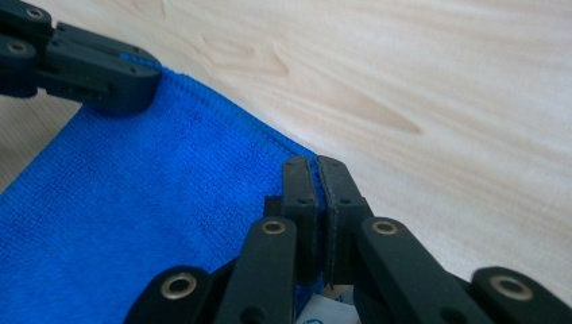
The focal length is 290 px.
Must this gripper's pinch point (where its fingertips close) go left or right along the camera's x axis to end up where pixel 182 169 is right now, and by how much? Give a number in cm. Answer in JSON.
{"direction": "left", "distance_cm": 5.0}

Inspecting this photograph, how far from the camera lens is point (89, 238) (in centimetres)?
11.3

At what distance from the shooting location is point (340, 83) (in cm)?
14.6

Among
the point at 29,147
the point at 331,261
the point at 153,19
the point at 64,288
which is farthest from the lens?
the point at 153,19

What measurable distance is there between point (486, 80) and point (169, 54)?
169mm

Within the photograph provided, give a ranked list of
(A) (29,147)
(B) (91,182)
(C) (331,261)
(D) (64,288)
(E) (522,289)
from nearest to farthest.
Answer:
1. (E) (522,289)
2. (C) (331,261)
3. (D) (64,288)
4. (B) (91,182)
5. (A) (29,147)

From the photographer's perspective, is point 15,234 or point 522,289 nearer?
point 522,289

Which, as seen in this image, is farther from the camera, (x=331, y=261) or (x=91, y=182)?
(x=91, y=182)

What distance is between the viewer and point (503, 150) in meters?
0.12

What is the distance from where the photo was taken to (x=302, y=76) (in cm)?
15.2

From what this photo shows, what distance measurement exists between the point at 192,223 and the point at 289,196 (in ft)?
0.15

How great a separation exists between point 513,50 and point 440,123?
0.178 feet

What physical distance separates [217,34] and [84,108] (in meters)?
0.08

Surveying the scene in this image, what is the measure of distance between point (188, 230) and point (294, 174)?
47 mm

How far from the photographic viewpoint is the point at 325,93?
0.476 ft

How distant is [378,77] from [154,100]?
10.7cm

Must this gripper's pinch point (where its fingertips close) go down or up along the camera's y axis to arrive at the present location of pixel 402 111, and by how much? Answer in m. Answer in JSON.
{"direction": "up", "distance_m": 0.032}

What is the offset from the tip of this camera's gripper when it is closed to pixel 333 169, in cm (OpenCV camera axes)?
(0.7, -0.6, -1.8)

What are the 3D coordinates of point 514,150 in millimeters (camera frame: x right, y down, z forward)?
(95, -5, 120)

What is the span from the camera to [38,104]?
175 mm

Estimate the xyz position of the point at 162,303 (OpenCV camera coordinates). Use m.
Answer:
(-0.022, 0.025, 0.051)

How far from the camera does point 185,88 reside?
0.426 ft

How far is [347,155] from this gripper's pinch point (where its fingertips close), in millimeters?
28

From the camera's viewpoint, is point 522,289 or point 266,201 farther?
point 266,201

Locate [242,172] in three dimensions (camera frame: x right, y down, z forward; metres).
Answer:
(-0.016, 0.004, 0.112)

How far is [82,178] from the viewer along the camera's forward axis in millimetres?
125

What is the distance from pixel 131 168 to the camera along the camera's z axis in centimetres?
12.5
